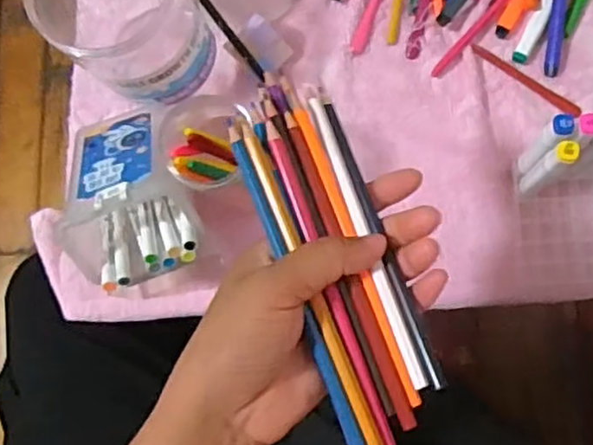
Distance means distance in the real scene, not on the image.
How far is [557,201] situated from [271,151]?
0.994 ft

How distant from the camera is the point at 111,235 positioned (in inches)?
21.24

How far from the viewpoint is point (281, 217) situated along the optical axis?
1.124 feet

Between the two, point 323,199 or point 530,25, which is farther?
point 530,25

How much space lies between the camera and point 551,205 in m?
0.544

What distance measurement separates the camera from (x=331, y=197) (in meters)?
0.353

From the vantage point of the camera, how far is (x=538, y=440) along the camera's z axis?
0.998 m

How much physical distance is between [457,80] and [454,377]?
55.8 centimetres

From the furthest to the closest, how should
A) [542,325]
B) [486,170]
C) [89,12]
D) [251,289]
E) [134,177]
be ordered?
1. [542,325]
2. [89,12]
3. [486,170]
4. [134,177]
5. [251,289]

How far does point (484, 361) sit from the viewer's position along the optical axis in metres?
1.005

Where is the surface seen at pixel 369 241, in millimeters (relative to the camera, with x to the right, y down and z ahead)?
(36, 9, 331)

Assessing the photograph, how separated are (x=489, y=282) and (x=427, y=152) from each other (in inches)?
4.89

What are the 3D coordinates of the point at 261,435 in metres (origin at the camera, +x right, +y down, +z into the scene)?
(-0.015, 0.099, 0.324)

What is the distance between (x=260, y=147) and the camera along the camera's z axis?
34.9 centimetres

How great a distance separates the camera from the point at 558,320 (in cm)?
104.3

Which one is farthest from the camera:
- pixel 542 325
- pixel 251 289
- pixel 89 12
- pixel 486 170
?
pixel 542 325

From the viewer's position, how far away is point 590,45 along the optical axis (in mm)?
573

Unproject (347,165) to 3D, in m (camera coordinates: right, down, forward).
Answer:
(0.028, -0.030, 0.361)

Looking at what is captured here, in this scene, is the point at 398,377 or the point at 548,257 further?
the point at 548,257

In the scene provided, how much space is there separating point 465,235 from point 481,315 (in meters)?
0.507

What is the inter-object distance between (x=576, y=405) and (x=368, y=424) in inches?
32.85

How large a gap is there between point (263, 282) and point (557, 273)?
0.321 meters

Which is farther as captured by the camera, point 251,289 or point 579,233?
point 579,233
